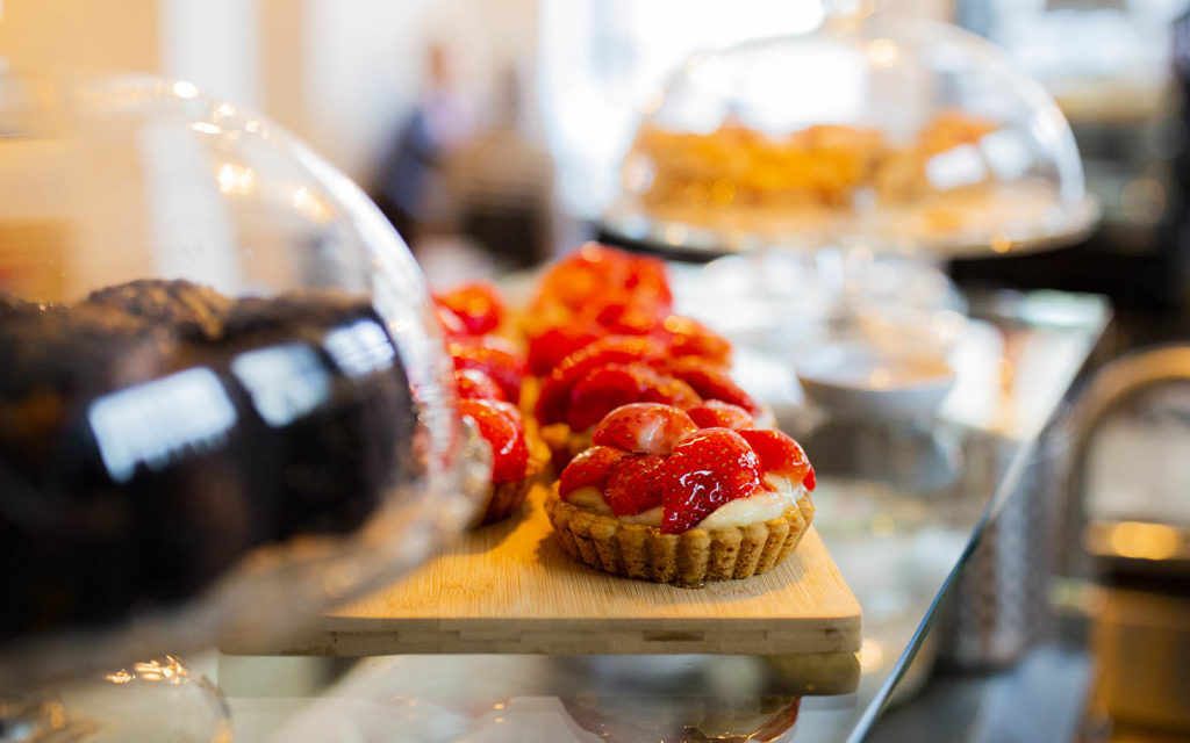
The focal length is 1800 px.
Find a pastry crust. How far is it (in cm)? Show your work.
Pixel: (676, 547)
Opposite edges: (559, 540), (795, 547)
Span in the image = √((795 − 559)² + (547 − 540)²) = 236 px
Actual span ≈ 7.7 cm
Distance from the camera = focal length × actual span / span in the image = 1800 × 7.7 / 236 = 58.7 cm
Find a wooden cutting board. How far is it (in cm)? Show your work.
Pixel: (582, 606)
Opposite edges: (226, 649), (858, 606)
Span in the image = √((858 − 226)² + (649 − 606)²) = 633 px
Actual span ≈ 20.1 cm
Distance from the camera = focal length × actual span / span in the image = 1800 × 20.1 / 633 = 57.2 cm
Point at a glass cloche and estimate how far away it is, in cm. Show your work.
Pixel: (854, 148)
Opposite edges: (630, 151), (1073, 144)
Span in the image = √((1073 − 630)² + (151 − 144)²) = 443 px
Actual span ≈ 26.7 cm
Distance from the camera = focal length × actual span / span in the image = 1800 × 26.7 / 443 = 108.5 cm
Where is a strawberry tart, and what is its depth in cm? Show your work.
Pixel: (683, 496)
Opposite edges: (545, 503), (811, 489)
Span in the image = √((811 − 545)² + (503 − 489)²) = 266 px
Actual span ≈ 8.8 cm
Distance from the camera = focal length × actual span / span in the image = 1800 × 8.8 / 266 = 59.5 cm
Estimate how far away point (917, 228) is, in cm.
103.2
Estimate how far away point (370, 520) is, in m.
0.481
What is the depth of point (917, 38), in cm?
110.7
